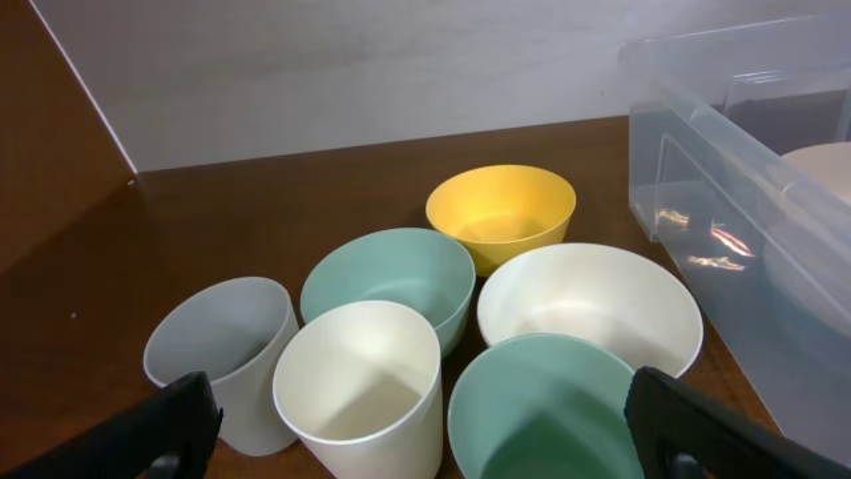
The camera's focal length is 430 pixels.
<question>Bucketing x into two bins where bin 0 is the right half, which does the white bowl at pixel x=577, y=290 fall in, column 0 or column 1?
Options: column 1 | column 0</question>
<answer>column 0</answer>
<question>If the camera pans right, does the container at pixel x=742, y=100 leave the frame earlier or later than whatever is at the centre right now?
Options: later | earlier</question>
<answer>later</answer>
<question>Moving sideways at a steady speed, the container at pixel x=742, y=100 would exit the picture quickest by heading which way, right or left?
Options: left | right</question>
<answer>right</answer>
